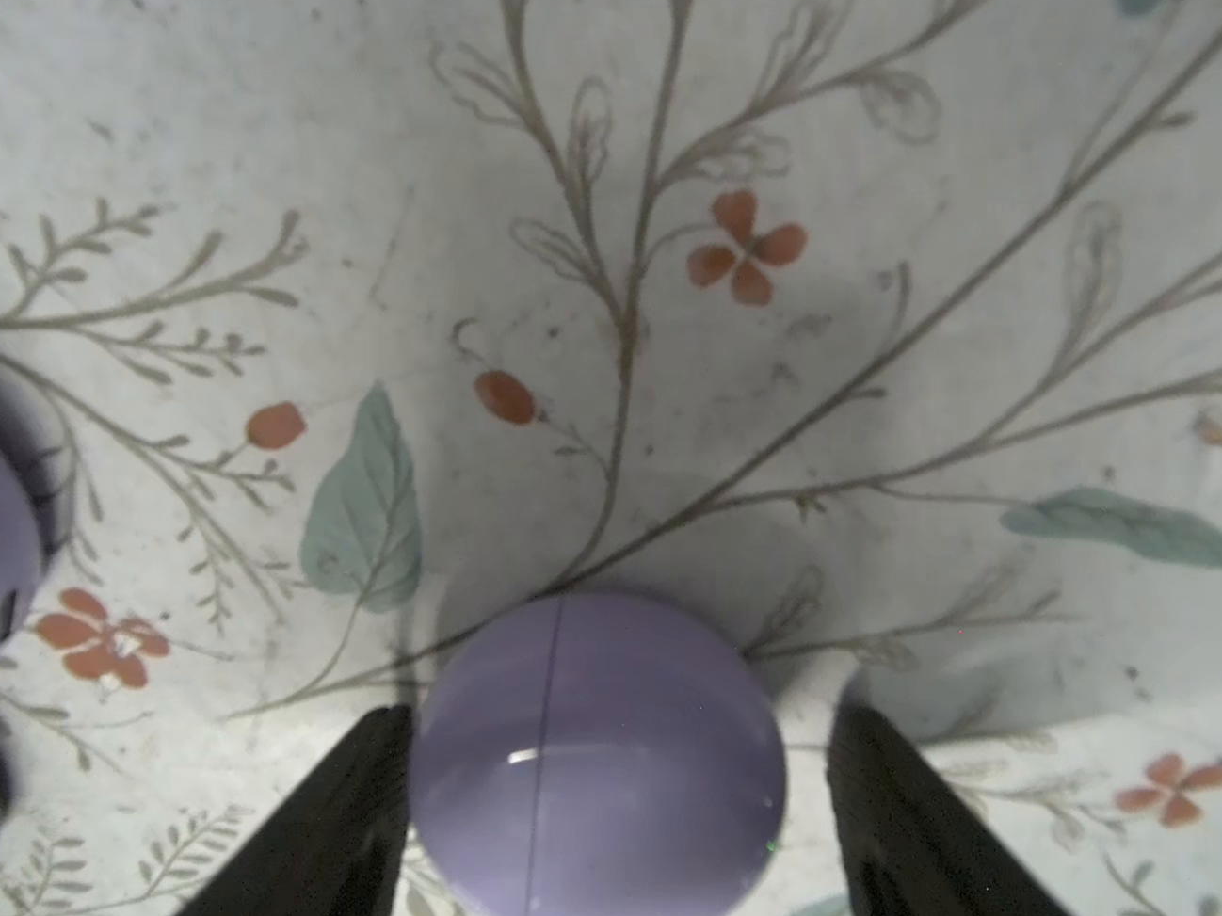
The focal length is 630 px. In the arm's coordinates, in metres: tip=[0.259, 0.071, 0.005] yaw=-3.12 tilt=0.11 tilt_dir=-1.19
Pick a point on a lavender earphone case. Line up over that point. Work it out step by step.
Lavender earphone case: pixel (596, 765)
Going straight down, the gripper lands at: (632, 743)
Offset right in the picture ~ -0.003 m
Offset up in the picture ~ 0.017 m, ignoring height (the point only appears below the landing spot because of the viewpoint)
Picture right, in the arm's axes = (cos(yaw), sin(yaw)) = (cos(-3.12), sin(-3.12)) = (-1.000, -0.022)
Picture up, in the arm's axes = (-sin(yaw), cos(yaw)) = (0.022, -1.000)
Move = offset right * picture right + offset up * picture up = -0.003 * (-1.000, -0.022) + 0.017 * (0.022, -1.000) = (0.003, -0.017) m
Goal = tip + move = (0.259, 0.071) + (0.003, -0.017) = (0.262, 0.054) m
Distance to move = sqrt(0.003**2 + (-0.017)**2) = 0.017 m
Already lined up (within 0.02 m)? 0.017 < 0.02, so yes
